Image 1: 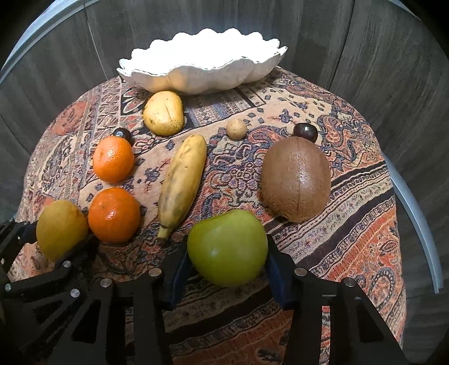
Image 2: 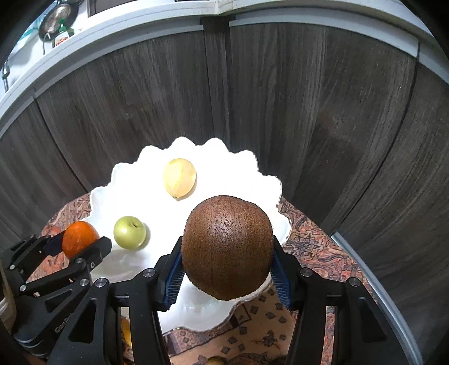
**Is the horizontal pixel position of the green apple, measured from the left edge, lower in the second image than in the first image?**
Yes

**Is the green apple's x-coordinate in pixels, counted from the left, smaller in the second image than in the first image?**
Yes

